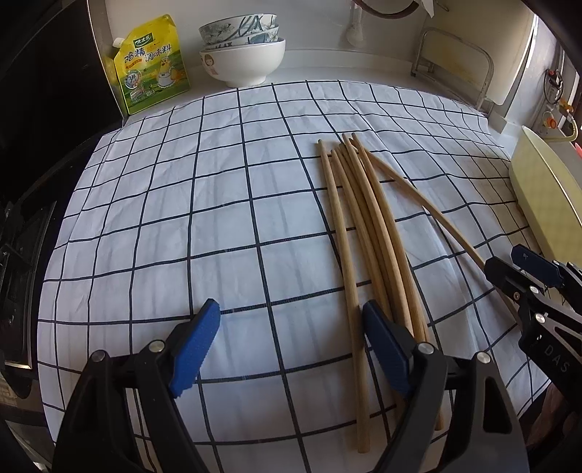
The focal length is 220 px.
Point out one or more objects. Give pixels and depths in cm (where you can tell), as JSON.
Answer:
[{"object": "checked cloth", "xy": [218, 218], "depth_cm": 15.1}, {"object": "dark stove", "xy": [22, 254]}, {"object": "yellow seasoning pouch", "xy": [149, 65]}, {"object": "tray", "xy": [535, 196]}, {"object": "metal rack", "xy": [454, 61]}]

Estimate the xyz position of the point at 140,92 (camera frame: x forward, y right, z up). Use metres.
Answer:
(0.254, -0.264, 0.267)

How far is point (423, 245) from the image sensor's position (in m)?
0.137

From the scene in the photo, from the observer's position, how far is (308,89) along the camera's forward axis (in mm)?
244

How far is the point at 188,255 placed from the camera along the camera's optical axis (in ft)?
0.447

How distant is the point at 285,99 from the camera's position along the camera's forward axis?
238 millimetres

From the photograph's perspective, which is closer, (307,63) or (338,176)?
(338,176)

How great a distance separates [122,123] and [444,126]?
1.701 feet

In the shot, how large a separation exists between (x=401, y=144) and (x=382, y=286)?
16.6 cm

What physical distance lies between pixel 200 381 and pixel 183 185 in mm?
150

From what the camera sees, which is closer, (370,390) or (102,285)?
(370,390)

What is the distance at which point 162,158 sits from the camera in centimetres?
18.9

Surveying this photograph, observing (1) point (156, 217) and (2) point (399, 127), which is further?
(2) point (399, 127)

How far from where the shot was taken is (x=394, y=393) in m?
0.092

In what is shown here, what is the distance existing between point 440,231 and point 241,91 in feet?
0.921

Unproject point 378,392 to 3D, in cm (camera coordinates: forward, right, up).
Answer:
(9.4, 4.7, -8.0)

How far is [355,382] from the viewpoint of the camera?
0.320ft

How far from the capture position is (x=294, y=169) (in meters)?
0.175
